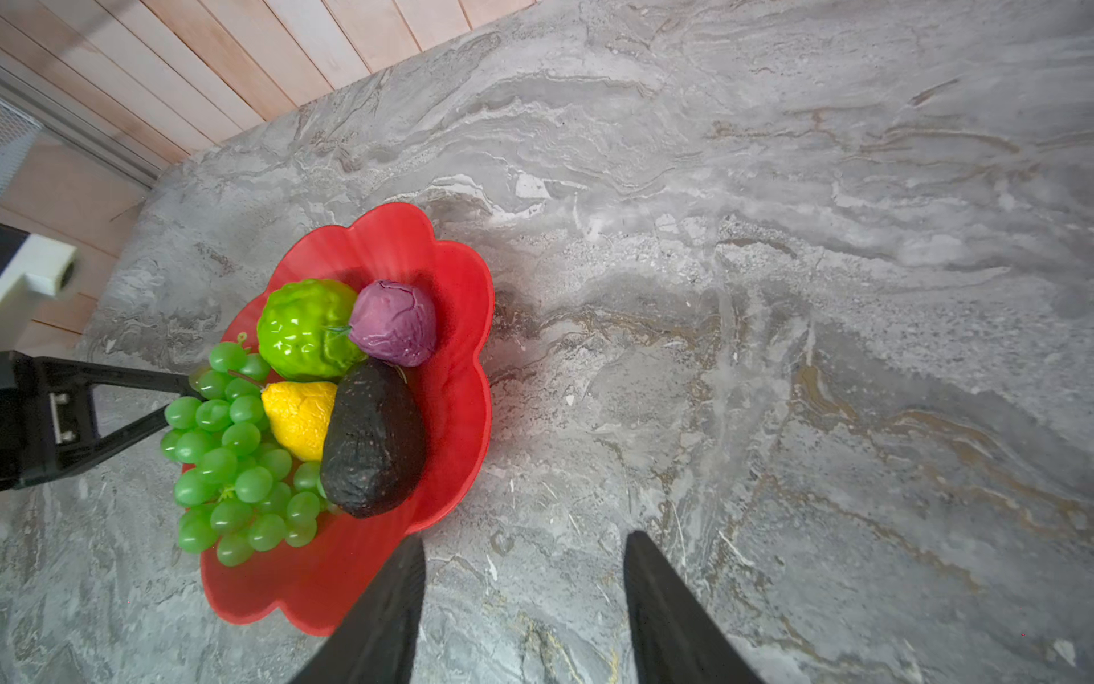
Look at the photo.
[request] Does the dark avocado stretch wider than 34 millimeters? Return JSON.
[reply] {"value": true}
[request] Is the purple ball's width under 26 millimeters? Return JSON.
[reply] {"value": false}
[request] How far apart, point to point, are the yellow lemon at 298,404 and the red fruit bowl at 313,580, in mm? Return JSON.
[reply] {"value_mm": 95}
